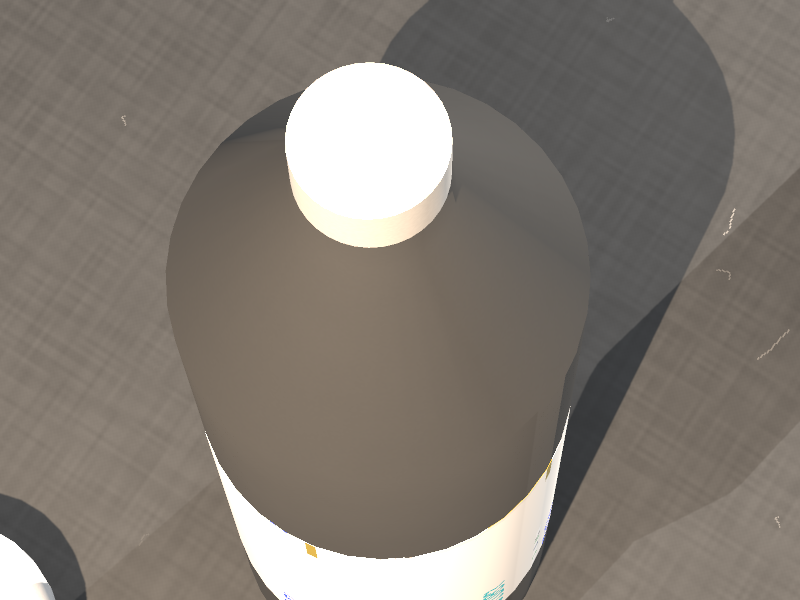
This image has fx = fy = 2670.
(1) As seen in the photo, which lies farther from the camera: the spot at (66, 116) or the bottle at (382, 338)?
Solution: The spot at (66, 116).
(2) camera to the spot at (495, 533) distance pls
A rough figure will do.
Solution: Roughly 627 mm.
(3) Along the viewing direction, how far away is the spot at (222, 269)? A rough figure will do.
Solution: Roughly 528 mm.
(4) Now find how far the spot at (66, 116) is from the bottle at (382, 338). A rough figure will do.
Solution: Roughly 324 mm.
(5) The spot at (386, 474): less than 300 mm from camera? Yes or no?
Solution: No.
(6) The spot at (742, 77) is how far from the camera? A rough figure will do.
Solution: Roughly 814 mm.
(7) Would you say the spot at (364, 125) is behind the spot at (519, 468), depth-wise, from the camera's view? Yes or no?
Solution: No.
